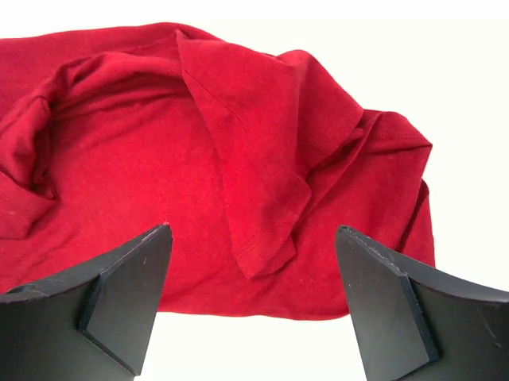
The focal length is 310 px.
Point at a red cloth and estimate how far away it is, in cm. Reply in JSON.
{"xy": [135, 128], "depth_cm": 30.2}
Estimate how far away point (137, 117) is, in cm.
30.2
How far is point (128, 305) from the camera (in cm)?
10.1
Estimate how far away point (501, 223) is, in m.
0.259
